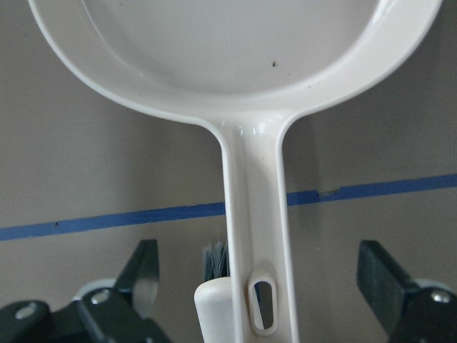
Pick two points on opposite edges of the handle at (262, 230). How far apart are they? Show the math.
Real size ≈ 3.0 cm
Edge pixels: (228, 233), (288, 229)
Size in pixels = √((288 − 228)² + (233 − 229)²) = 60 px
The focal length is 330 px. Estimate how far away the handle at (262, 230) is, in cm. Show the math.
Distance from the camera = focal length × real size / size in pixels = 330 × 3.0 / 60 = 16.5 cm
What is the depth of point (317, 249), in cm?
24.2
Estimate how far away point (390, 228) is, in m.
0.241
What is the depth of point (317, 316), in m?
0.249
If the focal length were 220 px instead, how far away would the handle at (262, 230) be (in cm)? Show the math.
Distance from the camera = focal length × real size / size in pixels = 220 × 3.0 / 60 = 11.0 cm
